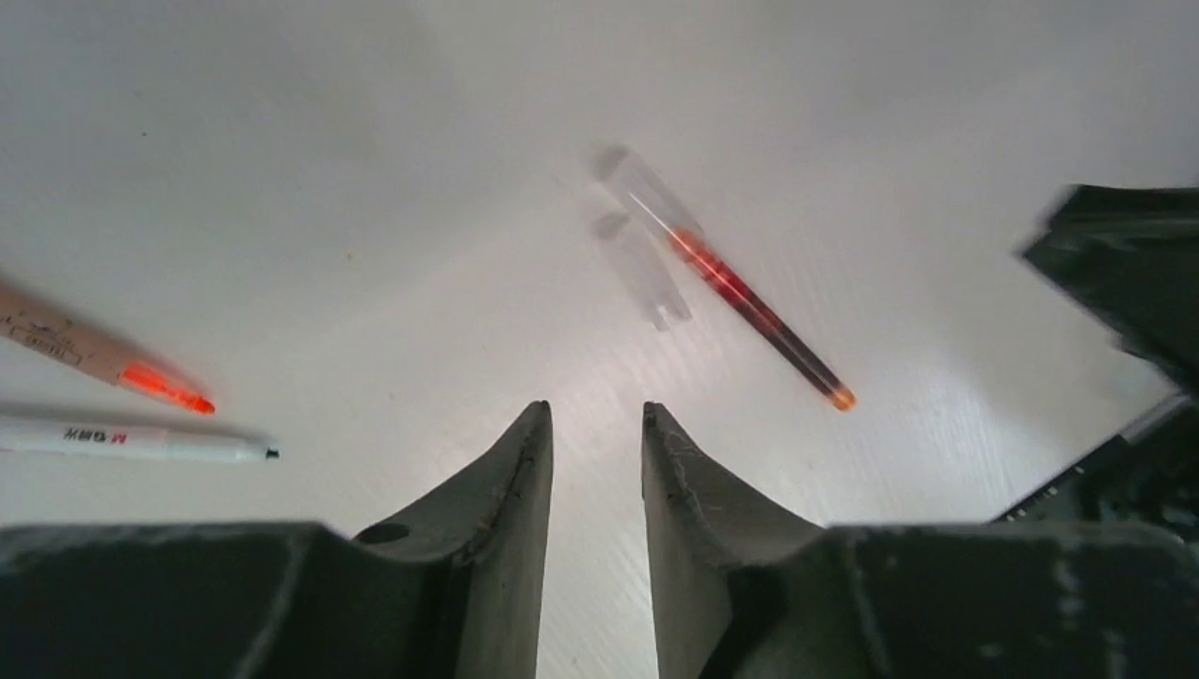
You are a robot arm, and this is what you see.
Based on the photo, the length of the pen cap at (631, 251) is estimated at 1.9 inches.
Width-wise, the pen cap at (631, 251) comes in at 0.7 inches.
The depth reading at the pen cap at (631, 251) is 8.6 inches.
